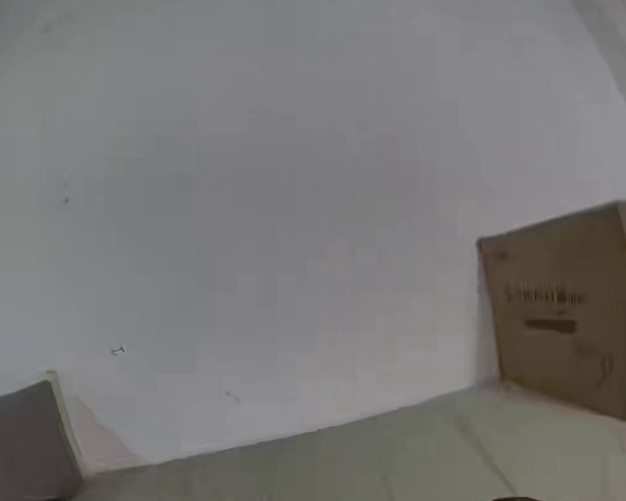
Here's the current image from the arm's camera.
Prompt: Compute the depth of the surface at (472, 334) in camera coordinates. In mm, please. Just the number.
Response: 1133

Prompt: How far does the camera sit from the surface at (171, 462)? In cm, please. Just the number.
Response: 92.8

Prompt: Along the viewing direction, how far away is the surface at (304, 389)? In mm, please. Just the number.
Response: 1027

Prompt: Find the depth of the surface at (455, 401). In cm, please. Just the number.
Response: 99.6

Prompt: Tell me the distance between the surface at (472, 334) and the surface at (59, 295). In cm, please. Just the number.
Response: 140.1

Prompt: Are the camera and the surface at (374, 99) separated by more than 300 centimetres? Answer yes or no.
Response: No

